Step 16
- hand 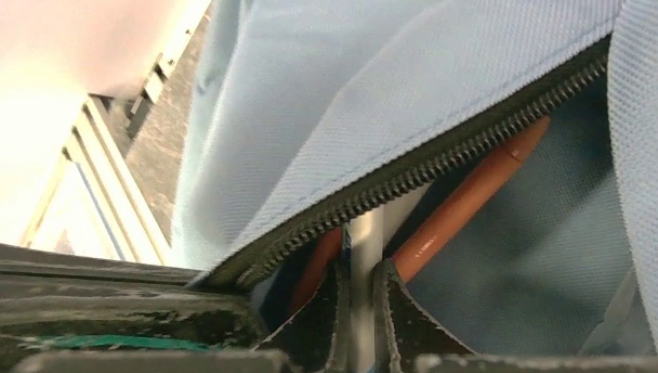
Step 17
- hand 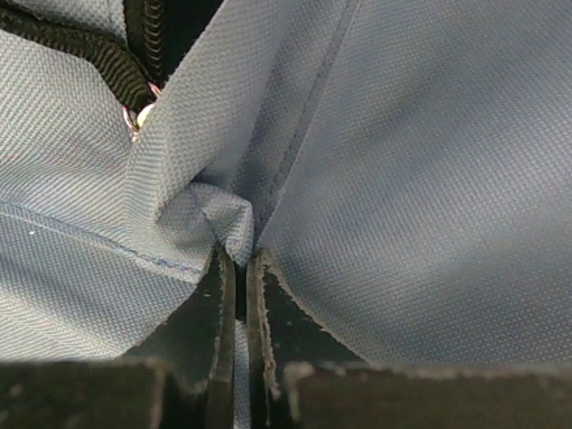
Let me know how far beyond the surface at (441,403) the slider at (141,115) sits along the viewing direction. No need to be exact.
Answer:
Roughly 94 millimeters
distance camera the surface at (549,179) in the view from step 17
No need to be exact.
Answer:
Roughly 139 millimeters
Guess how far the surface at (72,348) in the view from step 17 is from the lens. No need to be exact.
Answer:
Roughly 160 millimeters
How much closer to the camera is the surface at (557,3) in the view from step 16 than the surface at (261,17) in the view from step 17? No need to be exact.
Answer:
31 millimeters
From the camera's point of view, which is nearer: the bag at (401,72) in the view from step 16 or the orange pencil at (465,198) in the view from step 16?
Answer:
The bag
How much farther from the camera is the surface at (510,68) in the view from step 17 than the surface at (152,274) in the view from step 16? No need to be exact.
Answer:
42 millimeters
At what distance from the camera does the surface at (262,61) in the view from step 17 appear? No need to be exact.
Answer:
Roughly 136 millimeters
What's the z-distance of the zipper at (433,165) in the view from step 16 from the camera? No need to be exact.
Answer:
Roughly 97 millimeters
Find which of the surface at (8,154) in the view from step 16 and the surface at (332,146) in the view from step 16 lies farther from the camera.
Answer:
The surface at (8,154) in the view from step 16
